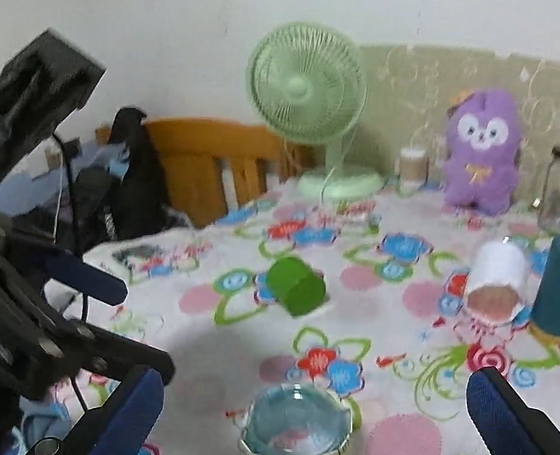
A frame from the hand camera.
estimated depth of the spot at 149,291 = 18.2 inches
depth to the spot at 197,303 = 16.8 inches
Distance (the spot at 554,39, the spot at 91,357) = 29.5 inches
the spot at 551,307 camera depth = 10.8 inches
